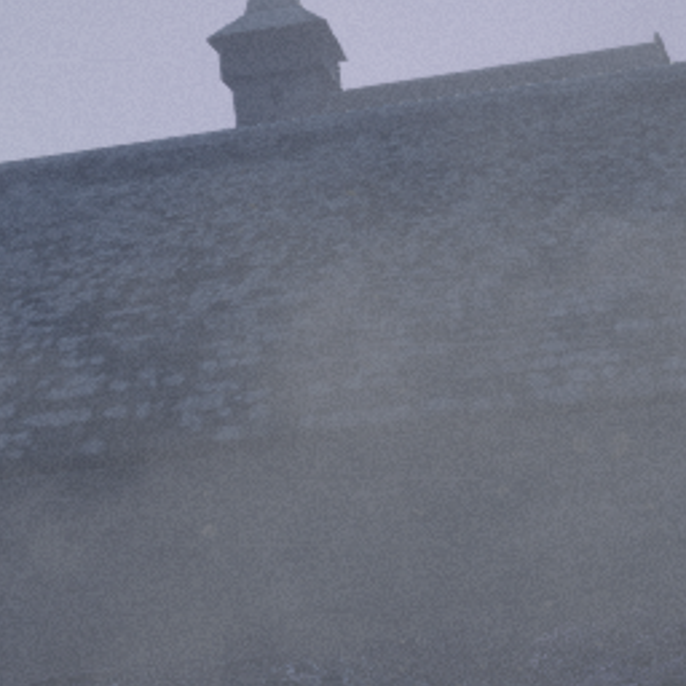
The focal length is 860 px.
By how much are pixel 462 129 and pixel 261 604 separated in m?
10.0

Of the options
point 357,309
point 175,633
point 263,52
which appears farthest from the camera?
point 263,52

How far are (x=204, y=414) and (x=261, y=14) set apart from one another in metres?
22.3

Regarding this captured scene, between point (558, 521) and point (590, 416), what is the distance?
1.48 metres

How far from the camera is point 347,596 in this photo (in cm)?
1263

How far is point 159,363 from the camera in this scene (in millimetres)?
14192

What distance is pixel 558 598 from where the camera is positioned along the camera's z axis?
12.1 m

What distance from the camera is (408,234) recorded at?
49.9 ft

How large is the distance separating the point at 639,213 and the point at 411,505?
6.30 meters

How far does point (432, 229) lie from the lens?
49.7 feet

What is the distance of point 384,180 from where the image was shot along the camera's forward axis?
16.7 meters

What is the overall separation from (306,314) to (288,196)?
3819mm

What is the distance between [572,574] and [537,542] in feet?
2.01

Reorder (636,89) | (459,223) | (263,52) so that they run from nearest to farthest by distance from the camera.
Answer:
(459,223) < (636,89) < (263,52)

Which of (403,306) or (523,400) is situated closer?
(523,400)

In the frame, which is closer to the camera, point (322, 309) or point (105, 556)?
point (105, 556)

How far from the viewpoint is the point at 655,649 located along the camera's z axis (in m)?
9.92

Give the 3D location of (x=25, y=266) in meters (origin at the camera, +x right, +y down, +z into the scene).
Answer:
(-6.15, -1.62, 17.35)

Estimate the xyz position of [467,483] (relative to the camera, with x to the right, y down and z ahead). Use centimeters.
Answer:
(177, 186, 1225)

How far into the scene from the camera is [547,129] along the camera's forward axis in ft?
55.2

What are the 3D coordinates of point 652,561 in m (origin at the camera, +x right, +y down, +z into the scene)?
(4.20, 2.85, 11.82)

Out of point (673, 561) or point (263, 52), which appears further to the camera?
point (263, 52)

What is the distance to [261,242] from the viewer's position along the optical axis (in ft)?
52.8
